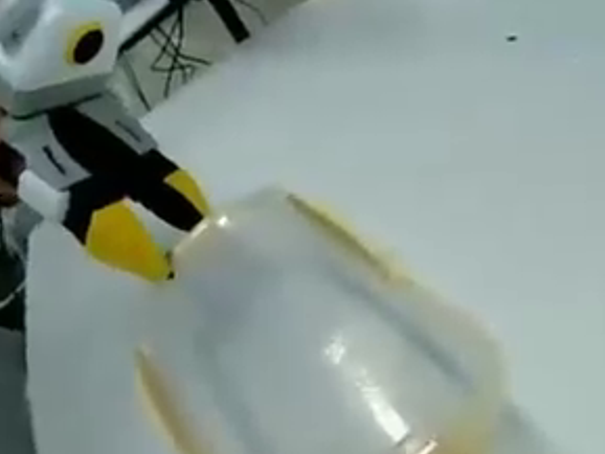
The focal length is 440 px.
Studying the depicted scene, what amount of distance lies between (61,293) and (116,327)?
0.520ft

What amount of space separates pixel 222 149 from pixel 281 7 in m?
3.842

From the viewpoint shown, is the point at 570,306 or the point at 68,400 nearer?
the point at 570,306

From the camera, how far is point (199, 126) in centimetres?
56.1

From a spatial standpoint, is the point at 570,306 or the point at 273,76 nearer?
the point at 570,306

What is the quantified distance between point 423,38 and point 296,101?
0.158 meters

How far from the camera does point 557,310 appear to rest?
0.633 ft

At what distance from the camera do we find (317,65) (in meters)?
0.519

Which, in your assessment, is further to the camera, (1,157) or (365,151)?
(365,151)

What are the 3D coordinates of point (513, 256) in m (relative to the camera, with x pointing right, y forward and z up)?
(0.116, 0.226, -0.013)

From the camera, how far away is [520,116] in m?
0.301

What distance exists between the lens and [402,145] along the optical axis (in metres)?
0.337

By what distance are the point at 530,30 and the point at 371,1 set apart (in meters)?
0.310

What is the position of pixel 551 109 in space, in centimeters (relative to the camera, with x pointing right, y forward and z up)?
(18.2, 29.1, 9.6)

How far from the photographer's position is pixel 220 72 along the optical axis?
686 millimetres

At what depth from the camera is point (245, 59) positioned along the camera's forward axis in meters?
0.673

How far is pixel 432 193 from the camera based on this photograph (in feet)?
0.942

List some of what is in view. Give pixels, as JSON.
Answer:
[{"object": "container", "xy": [323, 365]}]
